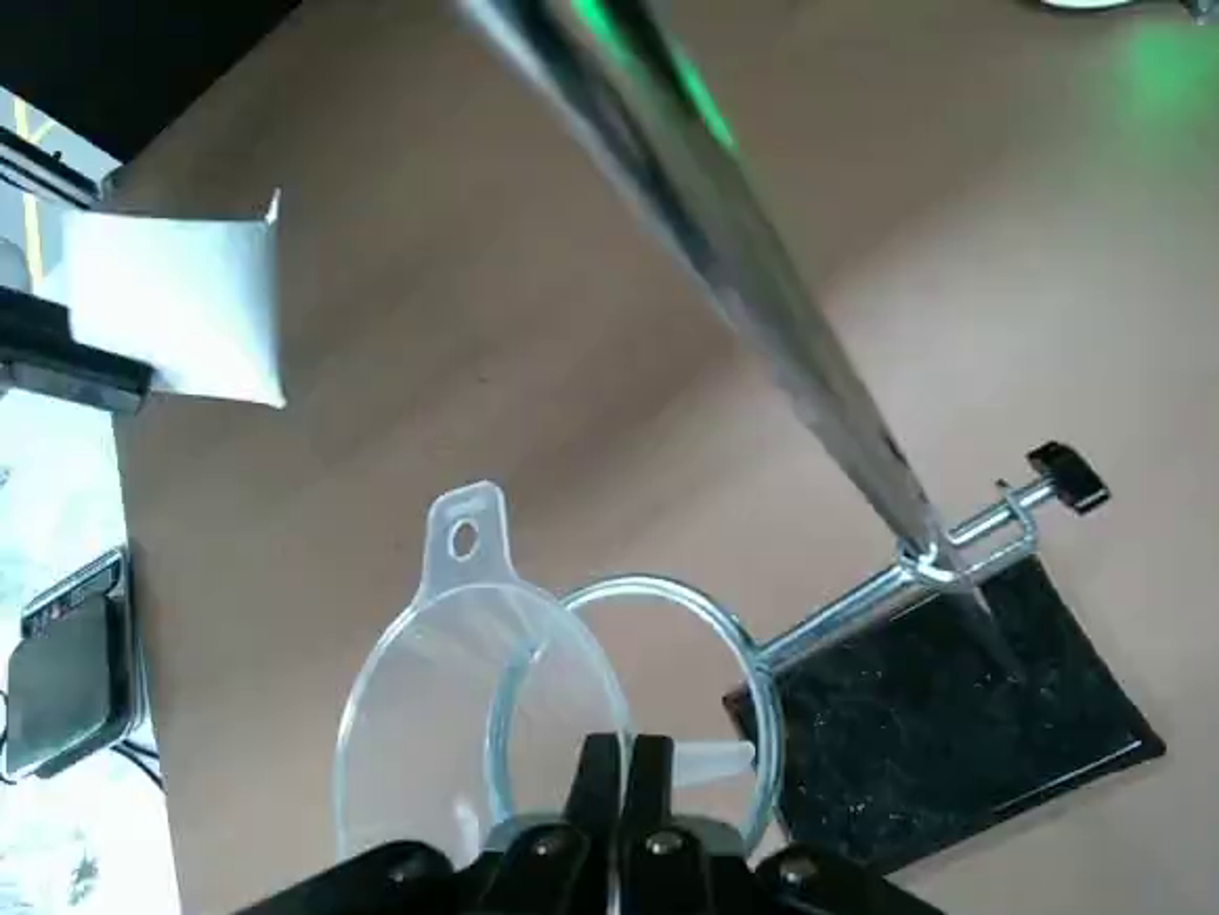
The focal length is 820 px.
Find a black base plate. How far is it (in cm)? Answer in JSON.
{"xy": [915, 743], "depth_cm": 46.0}
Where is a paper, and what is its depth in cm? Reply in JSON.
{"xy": [202, 341], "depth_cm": 41.2}
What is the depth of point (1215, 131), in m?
0.493
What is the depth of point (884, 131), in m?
0.589
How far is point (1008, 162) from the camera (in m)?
0.542
